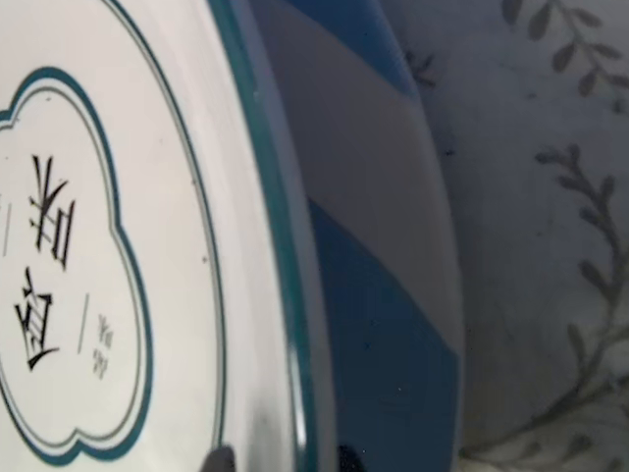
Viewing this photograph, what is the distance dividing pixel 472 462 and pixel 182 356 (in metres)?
0.06

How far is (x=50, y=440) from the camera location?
0.17m

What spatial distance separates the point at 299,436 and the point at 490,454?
6.7cm

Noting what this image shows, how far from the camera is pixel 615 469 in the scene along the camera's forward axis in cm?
11.6

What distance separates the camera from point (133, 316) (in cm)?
14.6

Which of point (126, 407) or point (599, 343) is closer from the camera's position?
point (599, 343)

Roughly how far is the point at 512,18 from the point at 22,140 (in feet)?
0.38

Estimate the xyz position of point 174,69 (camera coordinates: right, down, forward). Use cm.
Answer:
(-2.6, -2.9, 11.8)

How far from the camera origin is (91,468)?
161 millimetres

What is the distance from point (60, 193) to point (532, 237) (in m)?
0.10

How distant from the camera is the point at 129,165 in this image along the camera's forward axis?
13.7 cm

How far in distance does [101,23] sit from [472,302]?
88mm

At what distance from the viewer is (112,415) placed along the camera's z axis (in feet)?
0.51

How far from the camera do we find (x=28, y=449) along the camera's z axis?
17.4cm

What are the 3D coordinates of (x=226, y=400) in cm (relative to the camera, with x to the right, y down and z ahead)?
(-1.7, 2.8, 13.0)

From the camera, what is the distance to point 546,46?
10.5 centimetres

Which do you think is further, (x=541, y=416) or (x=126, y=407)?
(x=126, y=407)

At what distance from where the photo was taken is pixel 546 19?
0.343ft

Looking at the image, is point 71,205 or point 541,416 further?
point 71,205

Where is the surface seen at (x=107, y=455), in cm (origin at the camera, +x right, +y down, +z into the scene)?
(-4.7, 4.5, 15.7)

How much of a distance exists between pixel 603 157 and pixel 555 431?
4.4 centimetres
